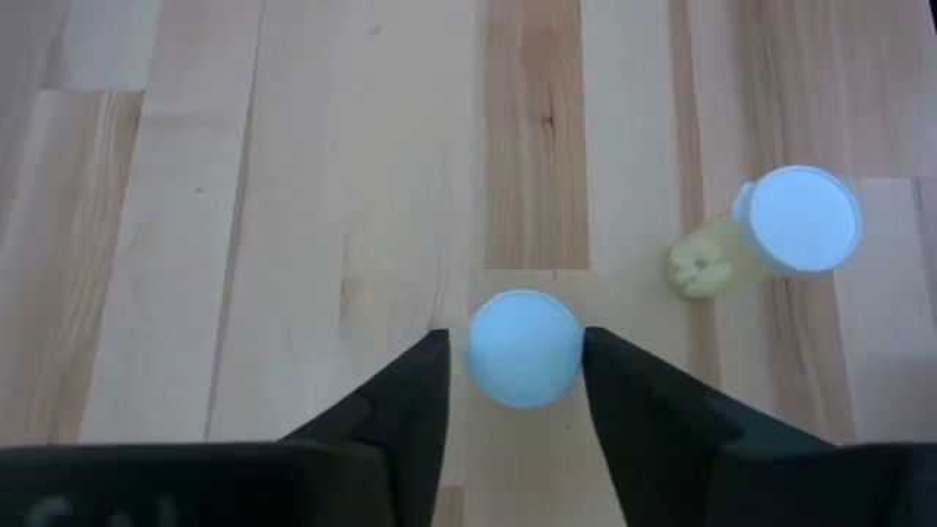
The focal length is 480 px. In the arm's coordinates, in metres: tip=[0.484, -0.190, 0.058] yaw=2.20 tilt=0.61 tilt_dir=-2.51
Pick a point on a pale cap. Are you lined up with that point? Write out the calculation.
Pale cap: pixel (523, 347)
Where the gripper would land if it went straight down: (516, 350)
Offset right in the picture ≈ 0.001 m
Offset up in the picture ≈ 0.001 m
Picture right, in the arm's axes = (cos(yaw), sin(yaw)) = (cos(2.20), sin(2.20)) = (-0.589, 0.808)
Picture up, in the arm's axes = (-sin(yaw), cos(yaw)) = (-0.808, -0.589)
Move = offset right × picture right + offset up × picture up = 0.001 × (-0.589, 0.808) + 0.001 × (-0.808, -0.589) = (-0.001, 0.000) m
Target = tip + move = (0.484, -0.190) + (-0.001, 0.000) = (0.483, -0.190) m
Length of the move = √((-0.001)² + 0.000²) = 0.001 m
Lined up (within 0.02 m)? 0.001 < 0.02, so yes
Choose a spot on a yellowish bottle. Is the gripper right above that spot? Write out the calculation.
Yellowish bottle: pixel (775, 233)
Where the gripper would land if it went straight down: (516, 350)
Offset right in the picture ≈ 0.062 m
Offset up in the picture ≈ 0.028 m
Picture right, in the arm's axes = (cos(yaw), sin(yaw)) = (cos(2.20), sin(2.20)) = (-0.589, 0.808)
Picture up, in the arm's axes = (-sin(yaw), cos(yaw)) = (-0.808, -0.589)
Move = offset right × picture right + offset up × picture up = 0.062 × (-0.589, 0.808) + 0.028 × (-0.808, -0.589) = (-0.059, 0.034) m
Target = tip + move = (0.484, -0.190) + (-0.059, 0.034) = (0.425, -0.156) m
Length of the move = √((-0.059)² + 0.034²) = 0.068 m
Lined up (within 0.02 m)? 0.068 ≥ 0.02, so no
